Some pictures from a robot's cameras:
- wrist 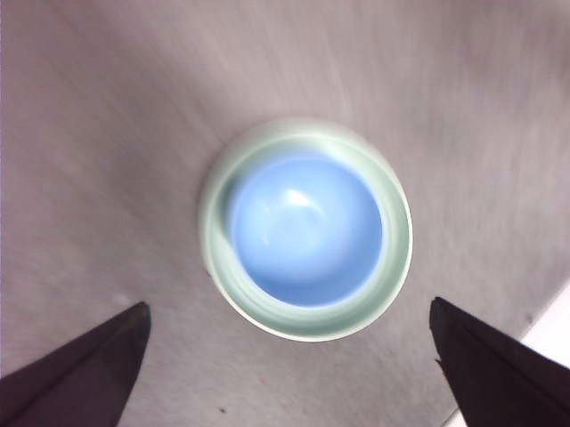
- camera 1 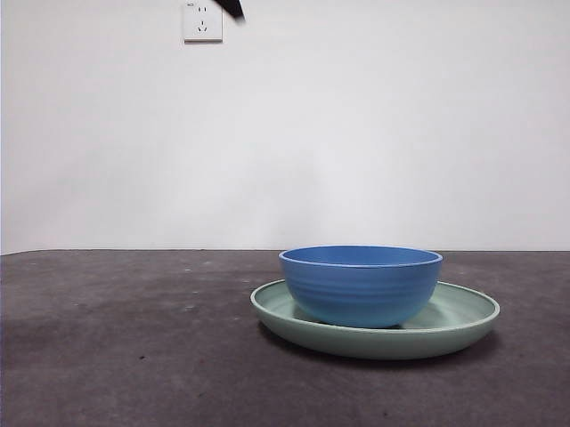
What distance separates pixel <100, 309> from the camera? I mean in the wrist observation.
about 37.2 cm
